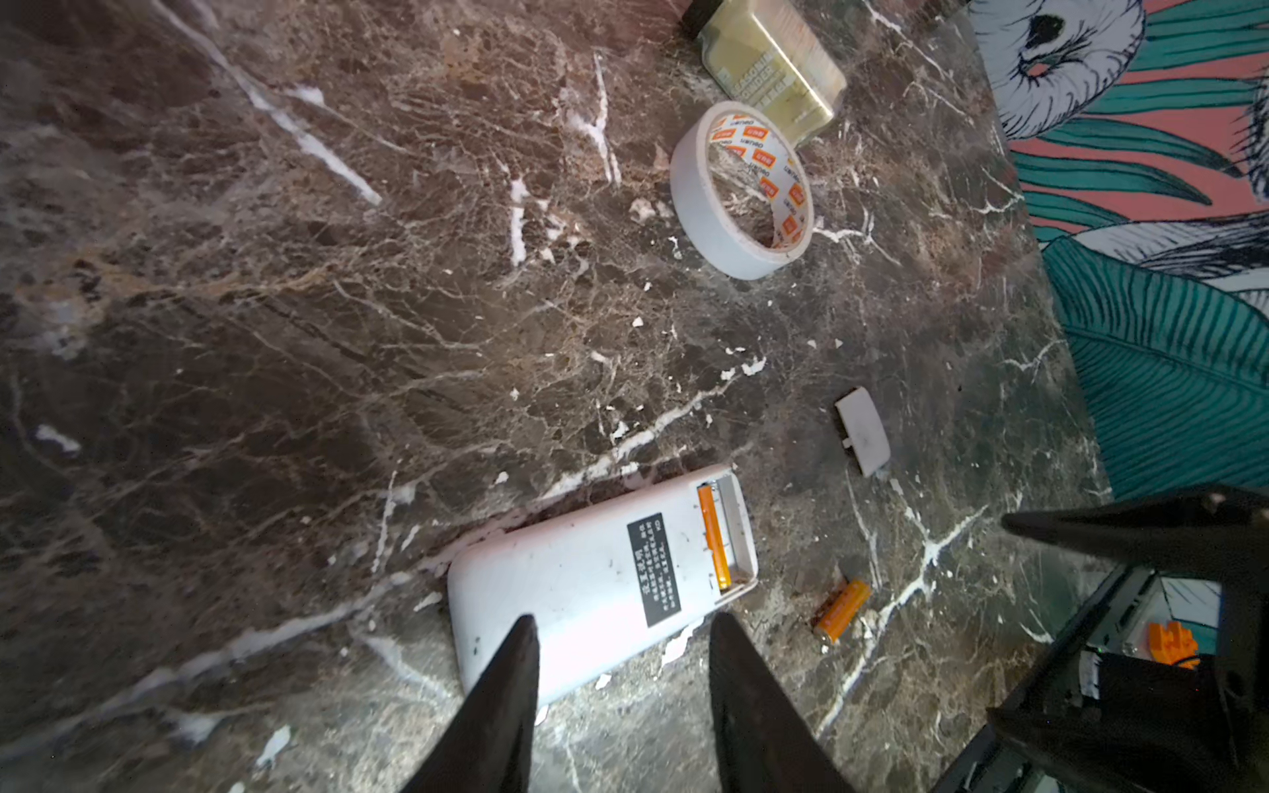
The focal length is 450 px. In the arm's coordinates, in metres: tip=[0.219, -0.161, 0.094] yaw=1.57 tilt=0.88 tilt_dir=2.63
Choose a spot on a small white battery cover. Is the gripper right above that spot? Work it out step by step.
Small white battery cover: pixel (866, 433)
Where the gripper would land: (515, 594)
Gap right in the image: about 0.231 m
Gap up in the image: about 0.071 m
Image right, in the arm's axes = (cos(yaw), sin(yaw)) = (cos(1.57), sin(1.57)) = (0.001, 1.000)
Image up, in the arm's axes = (-sin(yaw), cos(yaw)) = (-1.000, 0.001)
Move = gap right * image right + gap up * image up = 0.231 * (0.001, 1.000) + 0.071 * (-1.000, 0.001) = (-0.071, 0.231) m
Target = tip + move = (0.219, -0.161) + (-0.071, 0.231) = (0.148, 0.070) m
Length of the move = sqrt((-0.071)^2 + 0.231^2) = 0.242 m
Lined up (within 0.02 m)? 0.242 >= 0.02, so no
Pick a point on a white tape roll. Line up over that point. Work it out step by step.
White tape roll: pixel (733, 127)
Where the gripper would land: (515, 594)
Gap right in the image: about 0.118 m
Gap up in the image: about 0.232 m
Image right, in the arm's axes = (cos(yaw), sin(yaw)) = (cos(1.57), sin(1.57)) = (0.001, 1.000)
Image up, in the arm's axes = (-sin(yaw), cos(yaw)) = (-1.000, 0.001)
Move = gap right * image right + gap up * image up = 0.118 * (0.001, 1.000) + 0.232 * (-1.000, 0.001) = (-0.232, 0.118) m
Target = tip + move = (0.219, -0.161) + (-0.232, 0.118) = (-0.013, -0.043) m
Length of the move = sqrt((-0.232)^2 + 0.118^2) = 0.260 m
Lined up before the move (within 0.02 m)? 0.260 >= 0.02, so no
